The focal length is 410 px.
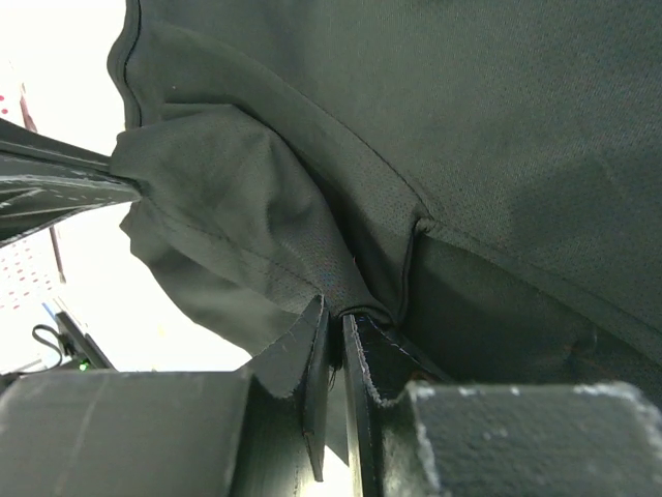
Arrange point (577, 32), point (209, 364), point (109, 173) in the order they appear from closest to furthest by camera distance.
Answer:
point (577, 32) → point (109, 173) → point (209, 364)

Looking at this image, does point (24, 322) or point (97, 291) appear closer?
point (97, 291)

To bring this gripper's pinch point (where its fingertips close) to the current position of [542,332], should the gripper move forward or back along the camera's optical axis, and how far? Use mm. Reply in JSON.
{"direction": "back", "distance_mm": 25}

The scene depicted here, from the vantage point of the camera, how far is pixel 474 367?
143 millimetres

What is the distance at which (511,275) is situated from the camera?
0.407 ft

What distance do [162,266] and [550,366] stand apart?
22.9 centimetres

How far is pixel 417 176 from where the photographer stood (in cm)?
13.3

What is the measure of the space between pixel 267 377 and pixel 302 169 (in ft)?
0.327

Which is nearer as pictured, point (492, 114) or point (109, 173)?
point (492, 114)

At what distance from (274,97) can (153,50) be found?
8.8 centimetres

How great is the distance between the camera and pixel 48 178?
6.16 inches

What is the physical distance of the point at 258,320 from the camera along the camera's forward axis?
22.4 cm

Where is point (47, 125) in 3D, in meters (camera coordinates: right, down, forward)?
(-0.255, -0.113, 0.351)

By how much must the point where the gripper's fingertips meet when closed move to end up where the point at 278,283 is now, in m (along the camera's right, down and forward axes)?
(-0.023, -0.007, 0.015)

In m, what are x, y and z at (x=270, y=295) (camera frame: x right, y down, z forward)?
(-0.028, 0.017, 0.168)

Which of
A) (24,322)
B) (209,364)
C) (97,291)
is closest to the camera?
(209,364)

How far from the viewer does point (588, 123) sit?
9.9cm

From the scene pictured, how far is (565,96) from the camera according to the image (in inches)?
3.95

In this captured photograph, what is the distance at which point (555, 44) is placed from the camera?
9.8 centimetres

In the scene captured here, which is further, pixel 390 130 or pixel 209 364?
pixel 209 364

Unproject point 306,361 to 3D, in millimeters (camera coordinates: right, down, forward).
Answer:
(-7, 23, 89)

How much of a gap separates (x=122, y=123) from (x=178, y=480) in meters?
0.281

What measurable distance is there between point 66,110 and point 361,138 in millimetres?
287

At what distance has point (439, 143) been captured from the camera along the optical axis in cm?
12.5

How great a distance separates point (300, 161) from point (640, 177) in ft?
0.368

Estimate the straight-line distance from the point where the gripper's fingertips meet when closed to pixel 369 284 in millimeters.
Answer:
16

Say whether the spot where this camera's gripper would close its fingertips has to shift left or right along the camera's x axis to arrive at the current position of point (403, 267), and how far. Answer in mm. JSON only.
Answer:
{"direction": "right", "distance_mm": 24}
